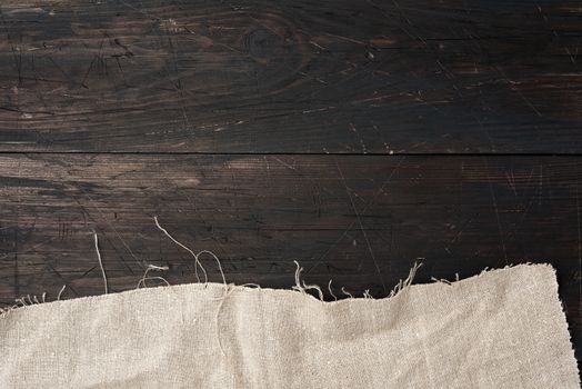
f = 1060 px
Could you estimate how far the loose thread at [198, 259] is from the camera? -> 29.0 inches.
